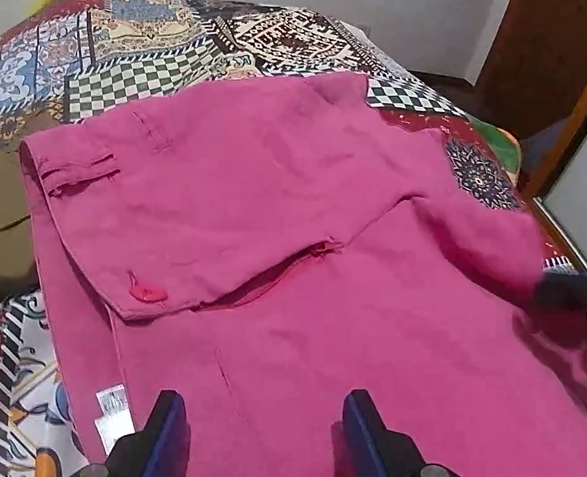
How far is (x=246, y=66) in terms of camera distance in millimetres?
380

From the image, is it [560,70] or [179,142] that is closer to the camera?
[179,142]

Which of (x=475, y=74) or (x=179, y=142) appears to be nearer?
(x=179, y=142)

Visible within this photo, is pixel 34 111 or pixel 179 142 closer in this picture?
pixel 179 142

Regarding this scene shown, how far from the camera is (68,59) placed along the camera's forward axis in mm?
435

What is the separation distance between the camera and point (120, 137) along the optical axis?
0.726 feet

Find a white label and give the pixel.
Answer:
[112,407]

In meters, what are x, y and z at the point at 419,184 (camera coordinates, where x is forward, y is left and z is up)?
(0.276, -0.093, 0.042)

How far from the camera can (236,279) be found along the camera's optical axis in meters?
0.190

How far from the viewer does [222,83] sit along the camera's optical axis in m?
0.272

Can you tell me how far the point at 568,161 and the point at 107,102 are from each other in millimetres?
1394

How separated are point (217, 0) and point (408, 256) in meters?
0.650

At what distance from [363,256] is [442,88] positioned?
2237mm

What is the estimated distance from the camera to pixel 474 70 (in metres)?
2.045

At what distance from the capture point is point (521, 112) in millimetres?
1784

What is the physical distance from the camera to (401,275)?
0.220 m

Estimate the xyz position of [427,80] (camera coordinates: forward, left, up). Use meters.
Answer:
(2.059, -0.785, 0.944)

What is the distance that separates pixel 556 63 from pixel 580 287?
6.633 ft

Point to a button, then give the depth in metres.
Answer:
[147,293], 0.169 metres
